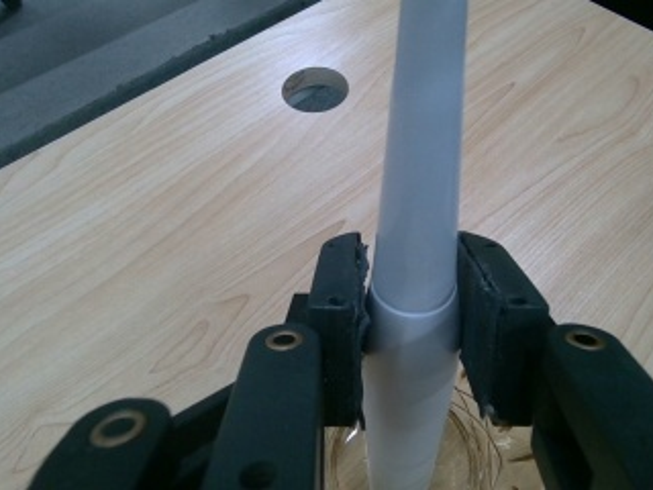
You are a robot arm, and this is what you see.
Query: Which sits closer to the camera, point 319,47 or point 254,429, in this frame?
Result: Point 254,429.
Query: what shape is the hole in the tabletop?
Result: The hole is round.
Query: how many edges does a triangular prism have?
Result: A triangular prism has nine edges.
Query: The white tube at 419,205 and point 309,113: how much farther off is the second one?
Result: ~233 millimeters.
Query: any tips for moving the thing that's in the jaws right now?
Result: Keep a steady, moderate grip and lift it straight up along its length so it clears whatever is below before you tilt it.
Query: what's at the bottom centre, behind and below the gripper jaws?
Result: It looks like a clear, round container, mostly hidden by the gripper.
